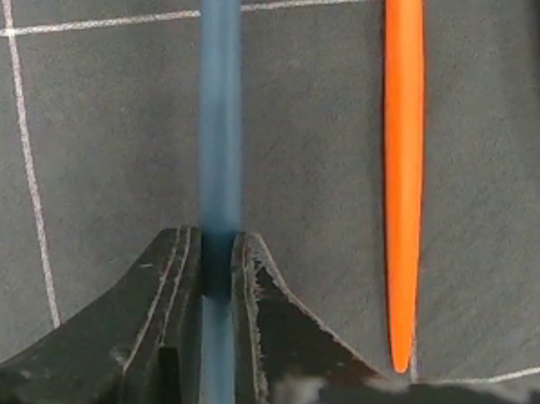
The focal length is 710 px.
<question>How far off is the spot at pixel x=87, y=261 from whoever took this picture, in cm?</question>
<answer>16.5 centimeters</answer>
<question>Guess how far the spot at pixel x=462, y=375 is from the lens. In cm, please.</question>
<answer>18.5 centimeters</answer>
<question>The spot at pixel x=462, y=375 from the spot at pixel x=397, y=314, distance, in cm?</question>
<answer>2.7 centimeters</answer>
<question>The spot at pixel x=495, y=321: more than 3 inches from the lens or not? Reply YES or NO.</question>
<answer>YES</answer>
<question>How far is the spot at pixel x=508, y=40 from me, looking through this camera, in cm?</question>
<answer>16.1 centimeters</answer>
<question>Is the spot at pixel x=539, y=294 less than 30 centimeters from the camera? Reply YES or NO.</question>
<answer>YES</answer>
